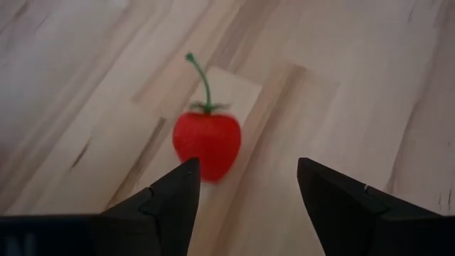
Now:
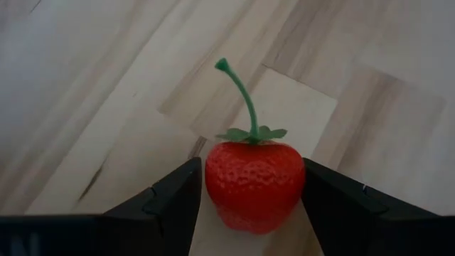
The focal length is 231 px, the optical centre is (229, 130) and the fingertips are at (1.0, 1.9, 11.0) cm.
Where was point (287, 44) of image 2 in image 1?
[228, 46]
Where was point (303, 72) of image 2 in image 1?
[239, 66]
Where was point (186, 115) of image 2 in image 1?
[151, 102]
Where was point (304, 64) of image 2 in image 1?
[239, 61]
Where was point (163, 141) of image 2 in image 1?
[133, 124]
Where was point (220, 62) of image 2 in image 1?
[188, 54]
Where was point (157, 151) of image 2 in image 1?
[128, 131]
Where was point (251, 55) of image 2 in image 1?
[201, 55]
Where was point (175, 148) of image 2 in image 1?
[142, 128]
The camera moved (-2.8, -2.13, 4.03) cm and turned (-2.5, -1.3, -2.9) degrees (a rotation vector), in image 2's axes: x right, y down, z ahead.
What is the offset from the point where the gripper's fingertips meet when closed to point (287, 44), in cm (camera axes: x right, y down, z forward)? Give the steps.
Same point in image 1: (228, 46)
Lens distortion: small
With the camera's turn undone = (228, 46) rotated by (2.5, 1.3, 2.9) degrees = (238, 35)
Parallax in x = 238 − 287 = -49 px
Pixels from centre = 238 − 229 = 9 px
Depth = (focal length × move right − pixels from centre × move ahead) / parallax = (231 × (-2.8) − 9 × 4.03) / (-49) = (-646.8 − 36.27) / (-49) = -683.07 / (-49) = 13.9 cm
Right of the camera = (x − centre x) × depth / focal length = (287 − 229) × 13.9 / 231 = 3.5 cm
Down from the camera = (y − centre y) × depth / focal length = (44 − 130) × 13.9 / 231 = -5.2 cm
Offset = (right, down, depth) − fingertips = (3.5, -5.2, 13.9) − (1.0, 1.9, 11.0) = (2.5, -7.1, 2.9) cm
Between the fingers? no
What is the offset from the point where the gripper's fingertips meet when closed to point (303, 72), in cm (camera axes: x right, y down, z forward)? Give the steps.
Same point in image 1: (239, 66)
Lens distortion: small
With the camera's turn undone = (239, 66) rotated by (2.5, 1.3, 2.9) degrees = (248, 56)
Parallax in x = 248 − 303 = -55 px
Pixels from centre = 248 − 229 = 19 px
Depth = (focal length × move right − pixels from centre × move ahead) / parallax = (231 × (-2.8) − 19 × 4.03) / (-55) = (-646.8 − 76.57) / (-55) = -723.37 / (-55) = 13.2 cm
Right of the camera = (x − centre x) × depth / focal length = (303 − 229) × 13.2 / 231 = 4.2 cm
Down from the camera = (y − centre y) × depth / focal length = (72 − 130) × 13.2 / 231 = -3.3 cm
Offset = (right, down, depth) − fingertips = (4.2, -3.3, 13.2) − (1.0, 1.9, 11.0) = (3.2, -5.2, 2.2) cm
Between the fingers? no
